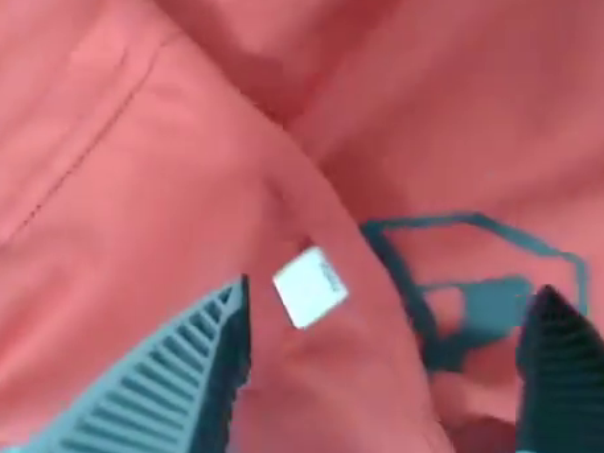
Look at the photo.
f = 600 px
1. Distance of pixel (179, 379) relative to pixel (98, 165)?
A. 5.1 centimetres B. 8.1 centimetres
B
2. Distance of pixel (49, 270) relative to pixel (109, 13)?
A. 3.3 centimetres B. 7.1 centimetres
B
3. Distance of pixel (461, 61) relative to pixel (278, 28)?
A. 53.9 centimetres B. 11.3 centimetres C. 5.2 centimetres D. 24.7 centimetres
C
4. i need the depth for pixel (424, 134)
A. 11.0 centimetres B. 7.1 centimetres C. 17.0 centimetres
C
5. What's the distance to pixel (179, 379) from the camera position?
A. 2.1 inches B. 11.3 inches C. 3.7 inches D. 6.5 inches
C
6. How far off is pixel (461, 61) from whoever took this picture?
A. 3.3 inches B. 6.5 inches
B
